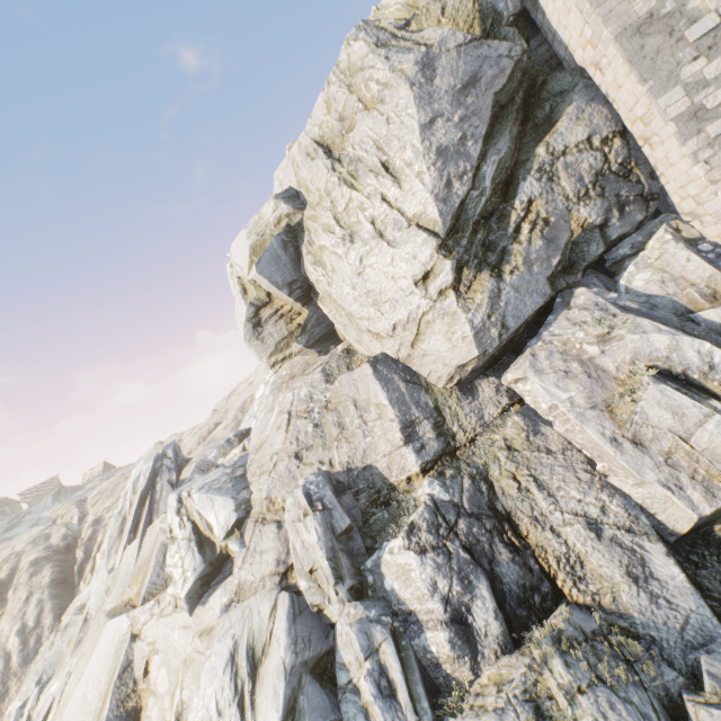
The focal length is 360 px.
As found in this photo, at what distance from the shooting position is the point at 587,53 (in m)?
12.1

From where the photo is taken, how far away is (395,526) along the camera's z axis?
11172 mm

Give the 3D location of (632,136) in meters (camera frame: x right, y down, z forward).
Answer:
(9.30, -7.65, 12.33)

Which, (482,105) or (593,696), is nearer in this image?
(593,696)

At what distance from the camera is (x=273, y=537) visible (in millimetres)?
13797

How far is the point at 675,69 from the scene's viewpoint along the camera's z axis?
10.4m

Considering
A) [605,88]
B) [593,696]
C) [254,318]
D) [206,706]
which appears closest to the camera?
[593,696]

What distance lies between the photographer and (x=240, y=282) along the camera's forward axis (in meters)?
22.2

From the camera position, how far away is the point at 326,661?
10.4 m

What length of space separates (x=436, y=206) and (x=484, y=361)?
552 centimetres

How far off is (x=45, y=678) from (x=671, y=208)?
34.8m

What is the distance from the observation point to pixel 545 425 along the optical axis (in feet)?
38.4

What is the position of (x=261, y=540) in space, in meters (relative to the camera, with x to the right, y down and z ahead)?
(-3.82, 6.97, 13.98)

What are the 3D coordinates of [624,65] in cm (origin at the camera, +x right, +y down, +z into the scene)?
(798, -889, 1088)

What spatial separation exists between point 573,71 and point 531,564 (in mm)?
16438

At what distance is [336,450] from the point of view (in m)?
14.6

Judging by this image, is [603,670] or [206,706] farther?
[206,706]

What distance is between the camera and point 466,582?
31.9 feet

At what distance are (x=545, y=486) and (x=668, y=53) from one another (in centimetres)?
1309

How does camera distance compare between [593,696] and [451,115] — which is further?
[451,115]

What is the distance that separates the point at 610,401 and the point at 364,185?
11.5m

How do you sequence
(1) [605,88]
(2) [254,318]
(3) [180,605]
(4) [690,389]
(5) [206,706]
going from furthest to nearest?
1. (2) [254,318]
2. (3) [180,605]
3. (1) [605,88]
4. (5) [206,706]
5. (4) [690,389]

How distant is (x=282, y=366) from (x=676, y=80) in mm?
19444
